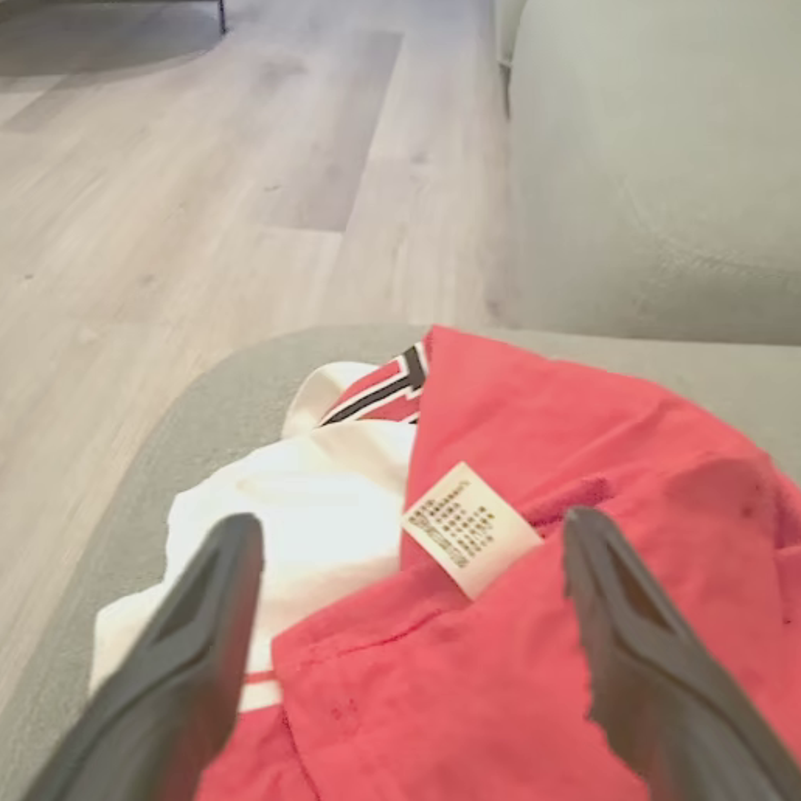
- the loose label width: 1.2 in
